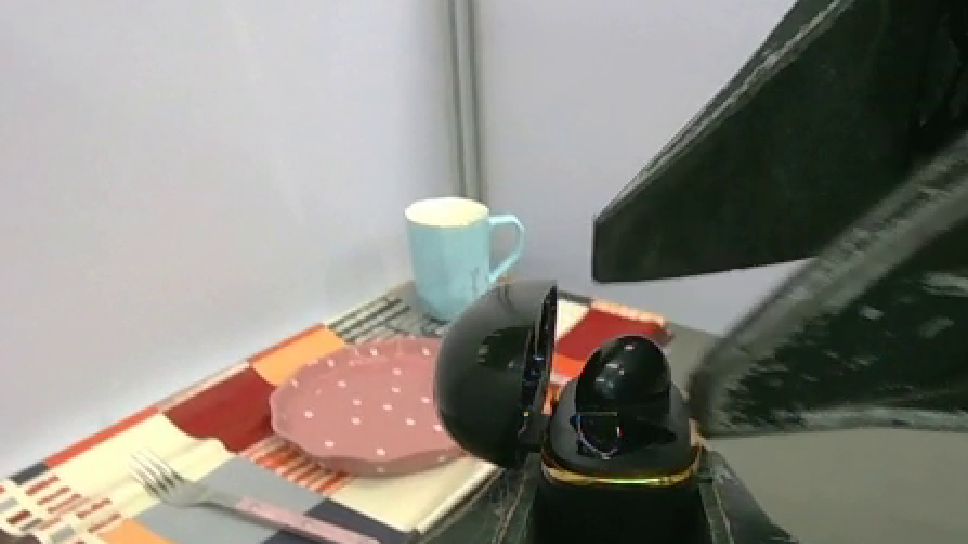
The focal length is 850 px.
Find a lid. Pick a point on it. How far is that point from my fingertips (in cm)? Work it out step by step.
Where the fingertips would meet: pixel (618, 474), depth ≈ 14.9 cm
Lid: pixel (494, 369), depth ≈ 11.9 cm
Ahead = object depth - fingertip depth = 11.9 - 14.9 = -3.0 cm
Right of the fingertips ≈ -1.8 cm
Down from the fingertips ≈ -1.9 cm
Total distance = sqrt(ahead^2 + right^2 + down^2) = sqrt((-3.0)^2 + (-1.8)^2 + (-1.9)^2) = 4.0 cm
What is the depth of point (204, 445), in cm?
67.2
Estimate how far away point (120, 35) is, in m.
0.65
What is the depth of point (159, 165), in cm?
70.4
